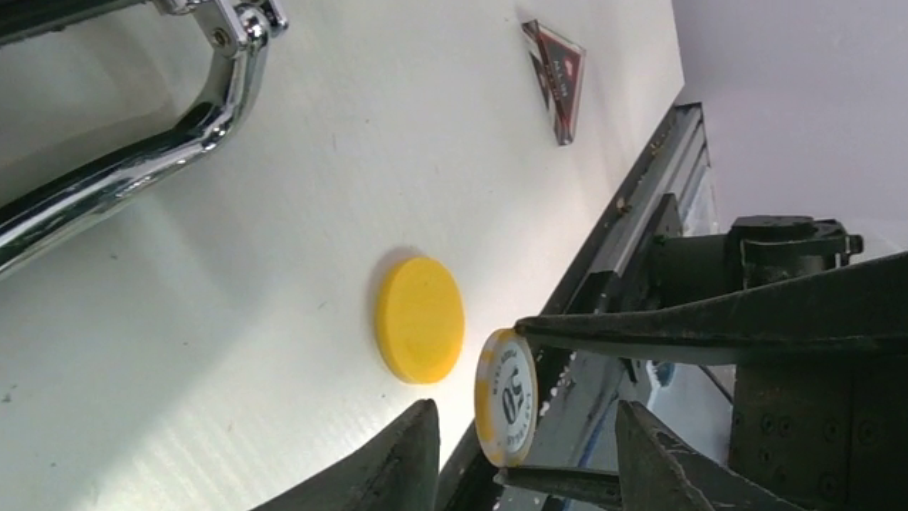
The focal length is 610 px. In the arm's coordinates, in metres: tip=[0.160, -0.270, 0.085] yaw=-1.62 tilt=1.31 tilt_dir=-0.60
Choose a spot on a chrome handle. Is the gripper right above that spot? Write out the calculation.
Chrome handle: pixel (71, 202)
Where the gripper would land: (291, 409)
Gap right in the image ≈ -0.068 m
Gap up in the image ≈ 0.044 m
Image right, in the arm's axes = (cos(yaw), sin(yaw)) = (cos(-1.62), sin(-1.62)) = (-0.049, -0.999)
Image up, in the arm's axes = (-sin(yaw), cos(yaw)) = (0.999, -0.049)
Move = gap right × image right + gap up × image up = -0.068 × (-0.049, -0.999) + 0.044 × (0.999, -0.049) = (0.047, 0.066) m
Target = tip + move = (0.160, -0.270) + (0.047, 0.066) = (0.207, -0.204) m
Length of the move = √(0.047² + 0.066²) = 0.081 m
Lined up (within 0.02 m)? 0.081 ≥ 0.02, so no
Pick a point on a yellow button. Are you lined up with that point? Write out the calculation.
Yellow button: pixel (419, 305)
Where the gripper would land: (291, 409)
Gap right in the image ≈ 0.055 m
Gap up in the image ≈ 0.039 m
Image right, in the arm's axes = (cos(yaw), sin(yaw)) = (cos(-1.62), sin(-1.62)) = (-0.049, -0.999)
Image up, in the arm's axes = (-sin(yaw), cos(yaw)) = (0.999, -0.049)
Move = gap right × image right + gap up × image up = 0.055 × (-0.049, -0.999) + 0.039 × (0.999, -0.049) = (0.036, -0.057) m
Target = tip + move = (0.160, -0.270) + (0.036, -0.057) = (0.196, -0.327) m
Length of the move = √(0.036² + (-0.057)²) = 0.067 m
Lined up (within 0.02 m)? 0.067 ≥ 0.02, so no
